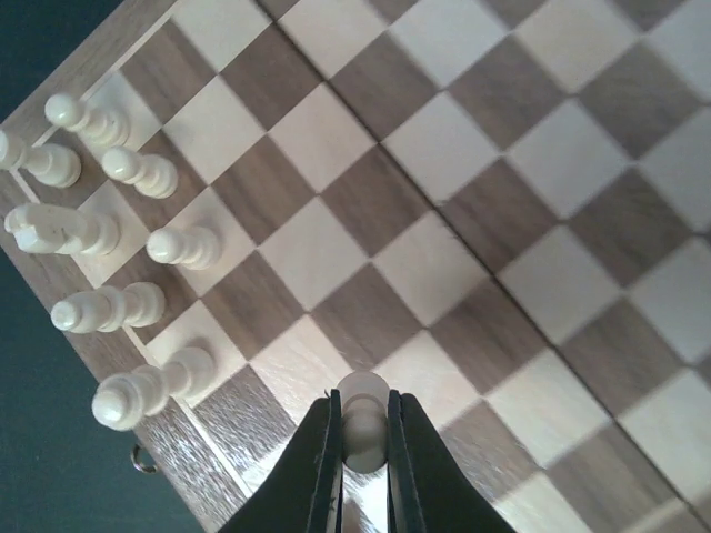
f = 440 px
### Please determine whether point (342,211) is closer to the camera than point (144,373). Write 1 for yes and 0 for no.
0

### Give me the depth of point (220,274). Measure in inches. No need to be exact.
Close to 6 inches.

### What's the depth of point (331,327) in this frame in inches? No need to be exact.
Close to 6 inches.

